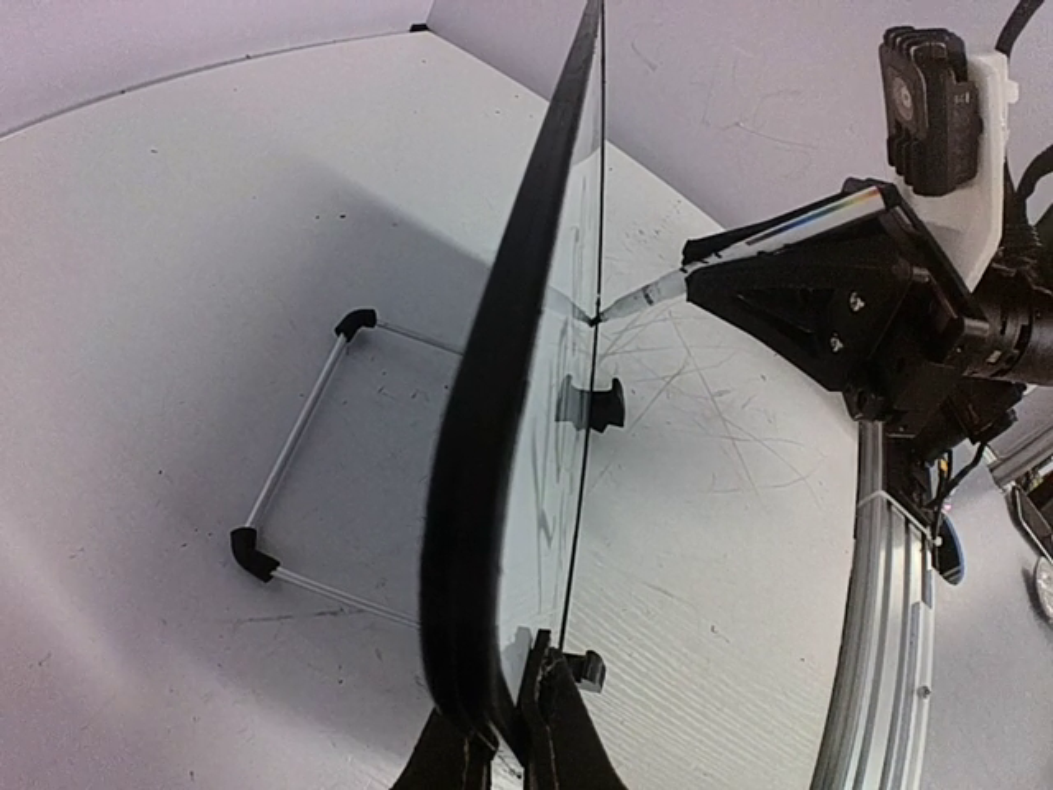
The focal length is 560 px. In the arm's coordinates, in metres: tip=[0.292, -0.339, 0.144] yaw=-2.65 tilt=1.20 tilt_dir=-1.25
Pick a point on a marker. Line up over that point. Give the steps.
Marker: pixel (864, 204)
Spot straight below the gripper: (373, 727)
Error right in the image: about 0.111 m
Error up in the image: about 0.139 m
Image right, in the arm's axes = (cos(yaw), sin(yaw)) = (cos(-2.65), sin(-2.65)) = (-0.882, -0.472)
Image up, in the arm's axes = (-sin(yaw), cos(yaw)) = (0.472, -0.882)
Move = error right * image right + error up * image up = 0.111 * (-0.882, -0.472) + 0.139 * (0.472, -0.882) = (-0.032, -0.175) m
Target = tip + move = (0.292, -0.339) + (-0.032, -0.175) = (0.260, -0.514) m
Length of the move = sqrt((-0.032)^2 + (-0.175)^2) = 0.178 m
Lined up before the move (within 0.02 m)? 0.178 >= 0.02, so no
